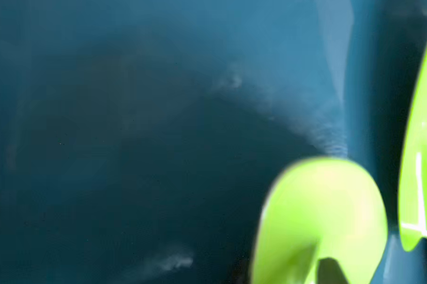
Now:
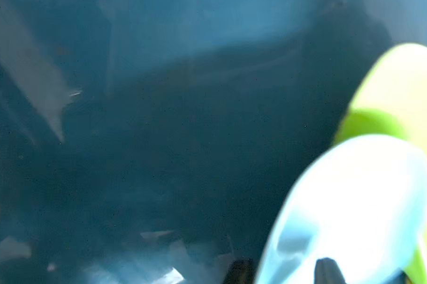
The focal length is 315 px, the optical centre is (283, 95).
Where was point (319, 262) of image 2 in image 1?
on the gripper
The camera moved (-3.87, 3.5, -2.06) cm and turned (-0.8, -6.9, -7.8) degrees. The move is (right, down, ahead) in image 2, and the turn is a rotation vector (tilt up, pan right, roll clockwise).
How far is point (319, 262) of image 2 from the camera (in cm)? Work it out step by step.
Same point in image 1: it moves with the camera, so can't triangulate
Estimated depth ~ 8.8 cm
